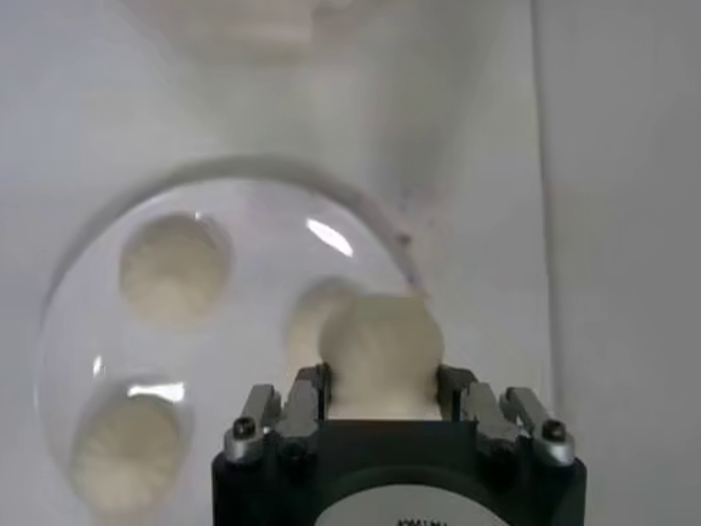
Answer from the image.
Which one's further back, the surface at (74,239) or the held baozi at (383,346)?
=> The surface at (74,239)
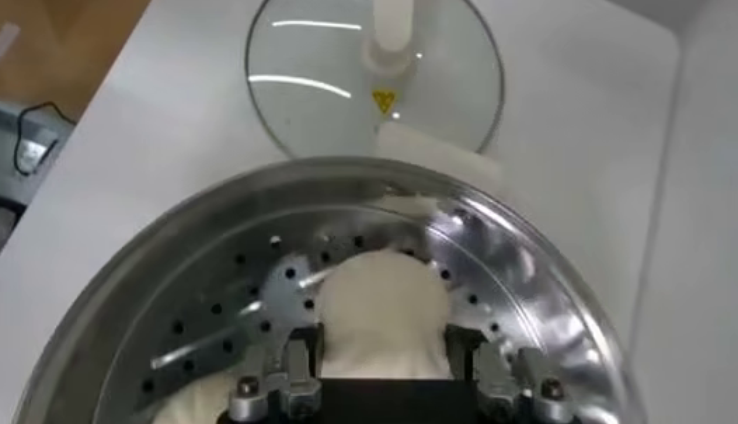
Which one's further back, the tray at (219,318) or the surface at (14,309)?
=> The surface at (14,309)
